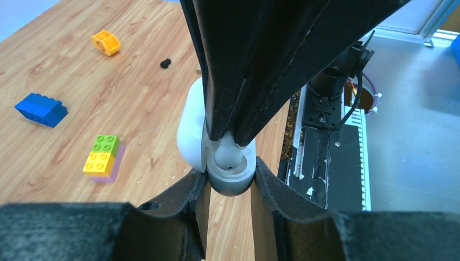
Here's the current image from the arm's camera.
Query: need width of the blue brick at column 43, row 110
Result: 4.7 cm
